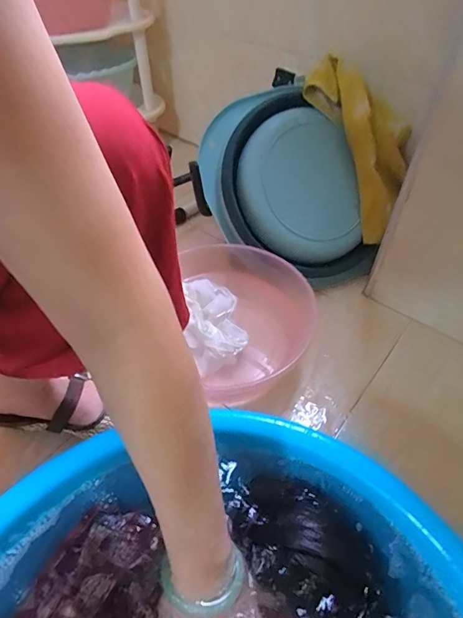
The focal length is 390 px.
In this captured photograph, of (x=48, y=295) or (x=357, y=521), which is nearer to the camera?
(x=48, y=295)

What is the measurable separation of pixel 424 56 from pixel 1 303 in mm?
690

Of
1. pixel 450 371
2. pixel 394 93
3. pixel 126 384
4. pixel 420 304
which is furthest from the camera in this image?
pixel 394 93

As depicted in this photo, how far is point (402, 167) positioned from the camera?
697mm

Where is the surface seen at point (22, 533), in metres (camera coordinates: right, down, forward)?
(-0.194, 0.208, 0.364)

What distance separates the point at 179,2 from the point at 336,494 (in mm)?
1013

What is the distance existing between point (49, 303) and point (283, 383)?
17.67 inches

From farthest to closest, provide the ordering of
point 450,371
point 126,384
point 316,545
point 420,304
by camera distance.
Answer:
point 420,304 → point 450,371 → point 316,545 → point 126,384

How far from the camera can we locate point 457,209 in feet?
1.898

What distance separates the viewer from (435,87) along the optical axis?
625 millimetres

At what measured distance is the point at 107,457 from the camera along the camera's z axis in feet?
1.304

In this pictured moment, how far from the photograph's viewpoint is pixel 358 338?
678 mm

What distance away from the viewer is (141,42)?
2.945ft

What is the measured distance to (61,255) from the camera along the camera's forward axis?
0.195 metres

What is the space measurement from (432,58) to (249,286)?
44.0 cm

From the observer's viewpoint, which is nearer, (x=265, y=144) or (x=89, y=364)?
(x=89, y=364)

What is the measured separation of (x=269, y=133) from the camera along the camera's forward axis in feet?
2.354

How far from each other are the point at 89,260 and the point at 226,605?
0.961ft

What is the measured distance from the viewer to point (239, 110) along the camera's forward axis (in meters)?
0.733

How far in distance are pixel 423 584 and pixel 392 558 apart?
0.091 ft

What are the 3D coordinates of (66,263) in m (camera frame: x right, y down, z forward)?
(-0.083, -0.023, 0.198)

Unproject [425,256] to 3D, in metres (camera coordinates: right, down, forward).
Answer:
(0.328, -0.089, 0.665)

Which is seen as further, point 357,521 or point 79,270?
point 357,521
